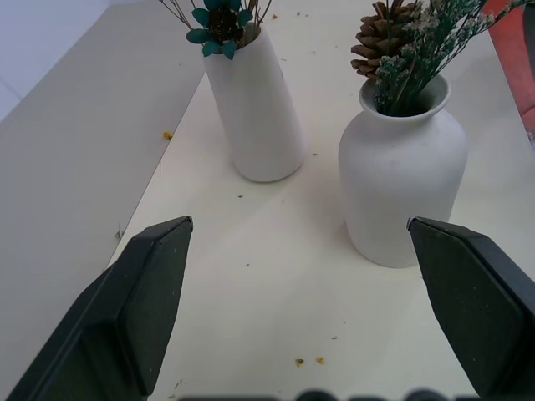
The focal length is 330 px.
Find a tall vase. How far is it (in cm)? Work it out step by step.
Pixel: (402, 164)
Endpoints: (340, 177), (463, 168)
Size in pixels = sqrt((463 - 340)^2 + (177 - 168)^2) = 123 px
Actual size: about 7.2 cm
Depth = focal length * actual size / size in pixels = 330 * 7.2 / 123 = 19.3 cm
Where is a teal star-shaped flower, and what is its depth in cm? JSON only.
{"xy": [223, 21], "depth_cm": 22.3}
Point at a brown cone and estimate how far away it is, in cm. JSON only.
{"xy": [376, 46], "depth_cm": 16.3}
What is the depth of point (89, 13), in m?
0.741
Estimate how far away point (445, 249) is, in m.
0.083
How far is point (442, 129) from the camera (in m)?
0.179
